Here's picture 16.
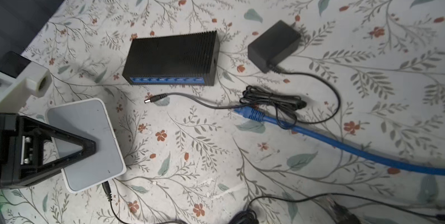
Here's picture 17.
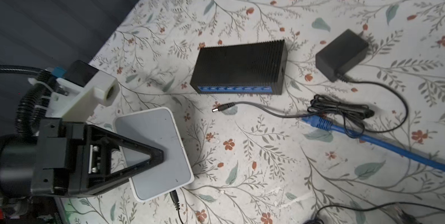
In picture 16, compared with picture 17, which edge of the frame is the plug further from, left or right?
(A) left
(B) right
B
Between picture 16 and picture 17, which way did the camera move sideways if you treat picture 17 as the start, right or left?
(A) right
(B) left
A
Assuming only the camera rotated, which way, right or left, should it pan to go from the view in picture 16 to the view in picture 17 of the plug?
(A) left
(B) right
A
